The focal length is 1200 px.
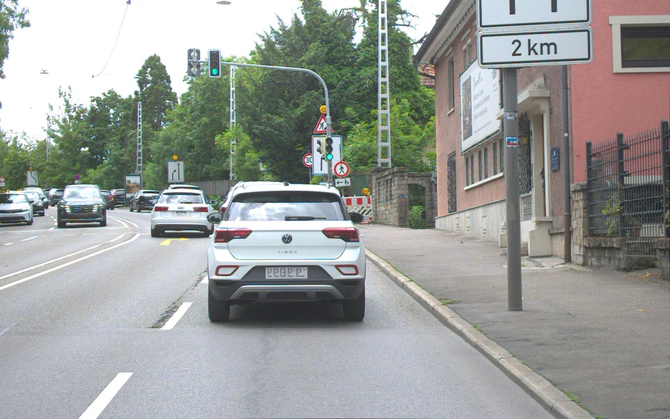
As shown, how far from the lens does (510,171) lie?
2736 centimetres

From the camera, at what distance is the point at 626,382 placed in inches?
335

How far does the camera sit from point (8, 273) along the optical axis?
21037mm

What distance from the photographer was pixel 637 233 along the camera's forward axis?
57.7ft

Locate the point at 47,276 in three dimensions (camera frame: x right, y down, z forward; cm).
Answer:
(-476, 118, 1993)

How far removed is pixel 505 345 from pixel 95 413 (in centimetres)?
415

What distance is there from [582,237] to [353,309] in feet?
26.8

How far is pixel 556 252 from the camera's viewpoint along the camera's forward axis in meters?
21.9

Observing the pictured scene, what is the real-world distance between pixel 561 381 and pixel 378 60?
155 feet

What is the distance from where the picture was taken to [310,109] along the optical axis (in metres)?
53.5

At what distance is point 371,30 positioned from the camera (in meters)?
55.6

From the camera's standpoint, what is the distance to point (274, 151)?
2677 inches

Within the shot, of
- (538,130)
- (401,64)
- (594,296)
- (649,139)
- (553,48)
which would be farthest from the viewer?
(401,64)

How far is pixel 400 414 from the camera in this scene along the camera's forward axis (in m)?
8.02

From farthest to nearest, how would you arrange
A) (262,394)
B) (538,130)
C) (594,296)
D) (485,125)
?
(485,125) > (538,130) > (594,296) > (262,394)

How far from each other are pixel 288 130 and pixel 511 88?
28.1 meters

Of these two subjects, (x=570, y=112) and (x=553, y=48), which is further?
(x=570, y=112)

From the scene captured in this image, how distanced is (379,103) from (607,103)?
115 ft

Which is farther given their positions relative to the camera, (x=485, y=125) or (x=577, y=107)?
(x=485, y=125)

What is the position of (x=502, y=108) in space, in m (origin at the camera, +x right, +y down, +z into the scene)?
(3.94, -2.23, 27.80)

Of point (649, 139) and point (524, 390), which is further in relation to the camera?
point (649, 139)

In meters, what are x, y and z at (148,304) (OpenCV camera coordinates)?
(-2.39, 1.27, 15.50)

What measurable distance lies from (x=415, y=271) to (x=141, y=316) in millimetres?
6909
